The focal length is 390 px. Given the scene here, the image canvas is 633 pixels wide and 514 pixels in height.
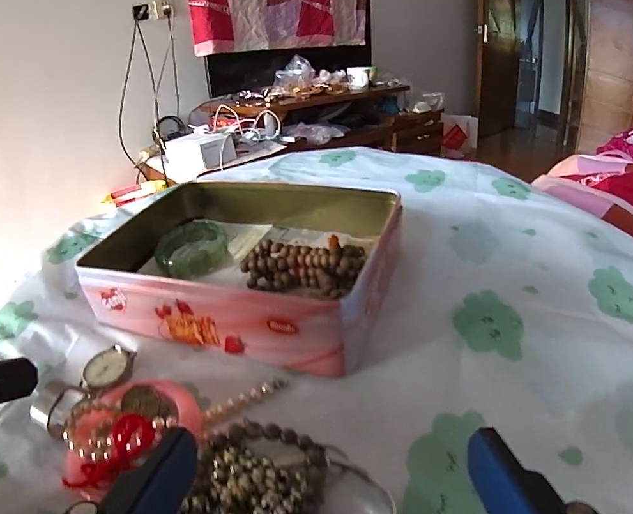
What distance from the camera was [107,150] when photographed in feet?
4.328

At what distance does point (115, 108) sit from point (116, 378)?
56.08 inches

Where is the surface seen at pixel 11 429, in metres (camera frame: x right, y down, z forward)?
(-0.176, 0.087, 0.156)

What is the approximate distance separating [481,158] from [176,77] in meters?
2.069

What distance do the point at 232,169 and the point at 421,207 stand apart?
0.794 feet

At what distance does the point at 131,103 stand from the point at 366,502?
1.557 m

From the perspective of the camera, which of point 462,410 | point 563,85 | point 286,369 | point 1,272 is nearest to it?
point 462,410

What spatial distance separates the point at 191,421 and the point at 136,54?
1.527 m

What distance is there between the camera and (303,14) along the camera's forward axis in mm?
1466

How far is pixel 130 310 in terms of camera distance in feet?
0.737

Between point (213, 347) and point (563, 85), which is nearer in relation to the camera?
point (213, 347)

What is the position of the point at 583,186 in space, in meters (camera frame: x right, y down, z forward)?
(0.409, -0.130, 0.501)

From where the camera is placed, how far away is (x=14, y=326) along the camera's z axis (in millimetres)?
231

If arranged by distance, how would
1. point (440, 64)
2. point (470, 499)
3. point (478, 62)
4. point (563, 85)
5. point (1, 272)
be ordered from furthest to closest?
point (563, 85) > point (478, 62) > point (440, 64) > point (1, 272) > point (470, 499)

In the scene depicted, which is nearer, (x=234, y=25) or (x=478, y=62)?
(x=234, y=25)

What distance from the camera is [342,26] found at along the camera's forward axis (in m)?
1.627

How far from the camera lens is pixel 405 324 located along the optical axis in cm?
22.5

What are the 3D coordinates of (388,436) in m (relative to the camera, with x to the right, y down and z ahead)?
(0.032, 0.079, 0.159)

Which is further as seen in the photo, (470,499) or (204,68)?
(204,68)

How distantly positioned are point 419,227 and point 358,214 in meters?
0.059

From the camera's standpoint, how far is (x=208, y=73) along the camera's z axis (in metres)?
1.360

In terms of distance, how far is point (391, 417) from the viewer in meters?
0.169

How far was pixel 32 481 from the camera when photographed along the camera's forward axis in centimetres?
13.0
